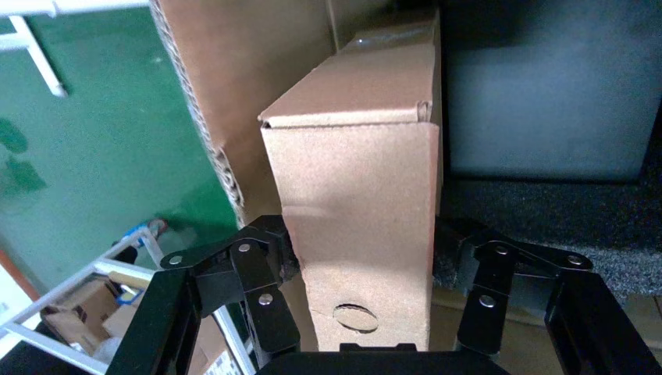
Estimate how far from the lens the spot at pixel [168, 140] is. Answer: 101.1 cm
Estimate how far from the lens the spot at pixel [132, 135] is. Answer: 106.4 cm
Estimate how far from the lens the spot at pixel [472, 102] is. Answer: 29.9 cm
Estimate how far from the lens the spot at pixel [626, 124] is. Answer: 26.3 cm
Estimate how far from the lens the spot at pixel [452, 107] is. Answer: 30.7 cm
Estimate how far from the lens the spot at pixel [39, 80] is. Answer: 108.9 cm
